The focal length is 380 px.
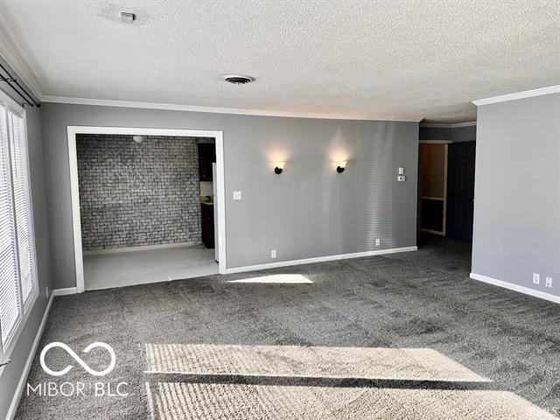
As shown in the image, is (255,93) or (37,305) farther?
(255,93)

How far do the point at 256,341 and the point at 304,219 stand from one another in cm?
297

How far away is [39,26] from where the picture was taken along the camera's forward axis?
2316 mm

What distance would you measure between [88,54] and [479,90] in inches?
157

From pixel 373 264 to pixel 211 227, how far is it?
10.3 ft

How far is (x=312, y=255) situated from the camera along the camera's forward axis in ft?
20.6

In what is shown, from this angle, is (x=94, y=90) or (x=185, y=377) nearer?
(x=185, y=377)

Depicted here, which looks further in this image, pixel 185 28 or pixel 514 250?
pixel 514 250

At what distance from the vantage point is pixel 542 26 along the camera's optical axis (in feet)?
7.84

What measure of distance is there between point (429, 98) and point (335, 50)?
2.49m

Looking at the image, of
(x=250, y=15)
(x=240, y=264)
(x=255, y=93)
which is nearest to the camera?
(x=250, y=15)

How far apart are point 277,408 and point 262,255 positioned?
3.47 metres

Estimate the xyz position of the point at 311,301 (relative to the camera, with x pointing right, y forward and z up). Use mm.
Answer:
(371, 4453, -1062)

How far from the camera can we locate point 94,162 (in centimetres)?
707

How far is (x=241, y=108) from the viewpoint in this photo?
213 inches

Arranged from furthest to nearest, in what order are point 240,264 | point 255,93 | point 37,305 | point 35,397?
point 240,264, point 255,93, point 37,305, point 35,397

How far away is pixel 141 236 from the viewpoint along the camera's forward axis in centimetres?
757

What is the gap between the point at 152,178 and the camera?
297 inches

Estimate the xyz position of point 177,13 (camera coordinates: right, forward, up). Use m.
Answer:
(-0.57, 2.14, 1.10)

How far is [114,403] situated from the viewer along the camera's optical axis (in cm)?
254

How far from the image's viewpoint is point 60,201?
4723mm

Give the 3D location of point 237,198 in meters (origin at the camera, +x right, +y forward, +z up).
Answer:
(-0.62, 5.64, 0.17)

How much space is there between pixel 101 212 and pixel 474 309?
20.8 feet
